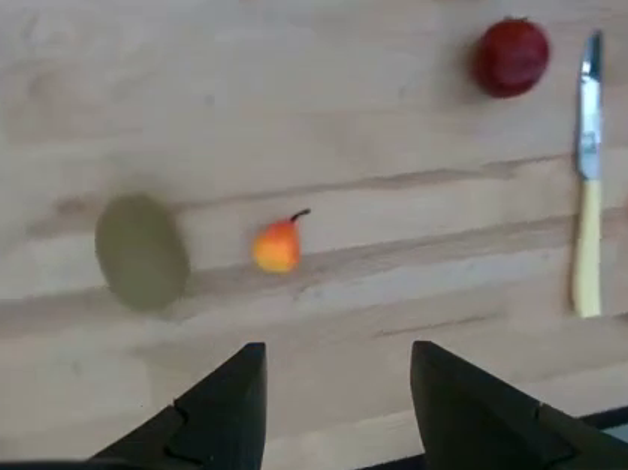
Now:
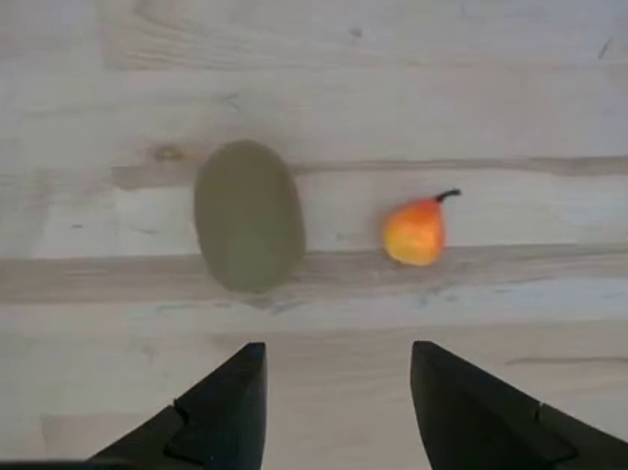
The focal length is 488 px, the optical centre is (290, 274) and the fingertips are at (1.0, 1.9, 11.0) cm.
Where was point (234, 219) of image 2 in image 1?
[129, 256]
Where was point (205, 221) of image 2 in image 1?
[108, 259]
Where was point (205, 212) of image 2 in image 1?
[107, 251]
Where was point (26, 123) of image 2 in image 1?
out of view
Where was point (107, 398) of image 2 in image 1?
[45, 413]
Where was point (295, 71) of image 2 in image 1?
[165, 132]
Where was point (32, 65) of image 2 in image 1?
out of view
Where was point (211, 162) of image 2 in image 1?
[107, 212]
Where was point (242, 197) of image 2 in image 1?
[133, 238]
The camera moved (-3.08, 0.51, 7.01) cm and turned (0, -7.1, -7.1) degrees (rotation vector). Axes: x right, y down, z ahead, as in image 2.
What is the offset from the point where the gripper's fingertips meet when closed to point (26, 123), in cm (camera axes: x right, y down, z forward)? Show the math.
Match in image 1: out of view, so can't triangulate
Depth ≈ 24.1 cm
Right of the camera ≈ -13.2 cm
Down from the camera ≈ -7.5 cm
Offset = (right, down, depth) − fingertips = (-13.2, -7.5, 24.1) − (1.0, 1.9, 11.0) = (-14.2, -9.4, 13.1) cm
If I closed now, would that point be between the fingertips? no
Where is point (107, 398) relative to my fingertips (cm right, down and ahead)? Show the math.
Match in image 1: (45, 413)
Lens distortion: small
With the camera's turn undone = (45, 413) rotated by (0, 7.1, 7.1) degrees = (102, 380)
Disparity in y = 380 − 398 = -18 px
Pixels from centre = 380 − 274 = 106 px
Depth = (focal length × move down − pixels from centre × move ahead) / disparity = (488 × 0.51 − 106 × 7.01) / (-18) = (248.88 − 743.06) / (-18) = -494.18 / (-18) = 27.5 cm
Right of the camera = (x − centre x) × depth / focal length = (107 − 290) × 27.5 / 488 = -10.3 cm
Down from the camera = (y − centre y) × depth / focal length = (398 − 274) × 27.5 / 488 = 7.0 cm
Offset = (right, down, depth) − fingertips = (-10.3, 7.0, 27.5) − (1.0, 1.9, 11.0) = (-11.3, 5.1, 16.5) cm
If I closed now, would that point be between the fingertips? no
